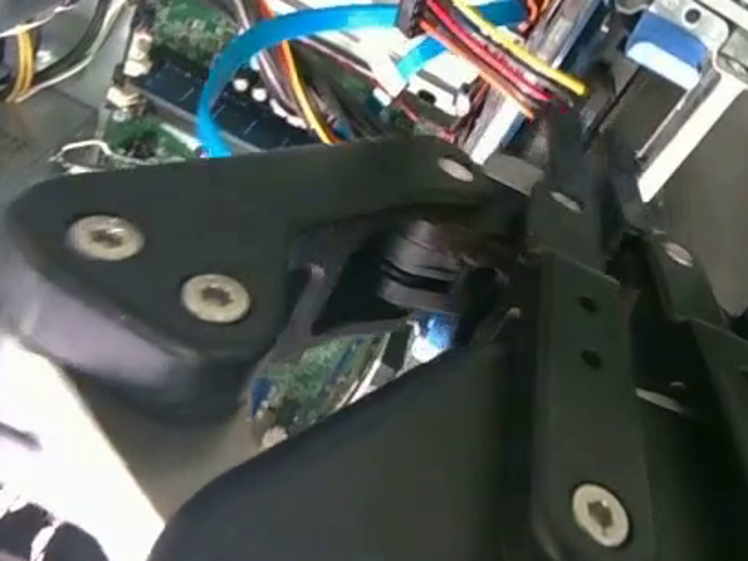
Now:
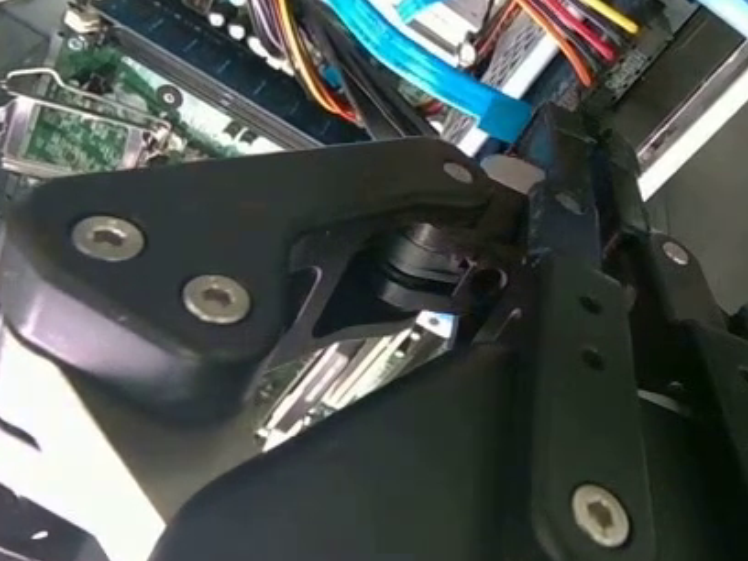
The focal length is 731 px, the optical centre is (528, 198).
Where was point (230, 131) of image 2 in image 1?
hidden
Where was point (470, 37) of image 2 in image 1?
[464, 88]
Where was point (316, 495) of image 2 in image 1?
on the gripper
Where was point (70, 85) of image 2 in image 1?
[117, 153]
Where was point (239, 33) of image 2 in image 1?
[262, 96]
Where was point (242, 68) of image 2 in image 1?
[267, 128]
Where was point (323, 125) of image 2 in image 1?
hidden
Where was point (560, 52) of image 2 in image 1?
[525, 108]
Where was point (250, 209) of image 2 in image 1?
on the gripper
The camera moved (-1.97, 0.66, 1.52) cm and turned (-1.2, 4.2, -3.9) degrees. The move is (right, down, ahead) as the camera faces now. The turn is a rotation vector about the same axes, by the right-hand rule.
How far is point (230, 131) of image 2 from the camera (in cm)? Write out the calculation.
Same point in image 1: hidden, so can't triangulate
Depth ≈ 33.6 cm
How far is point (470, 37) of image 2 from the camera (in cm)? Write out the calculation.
Same point in image 1: (464, 88)
Lens distortion: small
Without the rotation = (464, 88) rotated by (1.2, -4.2, 3.9) degrees = (418, 65)
Shift in x = 418 - 470 = -52 px
Pixels from centre = 418 - 528 = -110 px
Depth = (focal length * move right - pixels from centre * move ahead) / shift = (731 * (-1.97) - (-110) * 1.52) / (-52) = (-1440.07 - (-167.2)) / (-52) = -1272.87 / (-52) = 24.5 cm
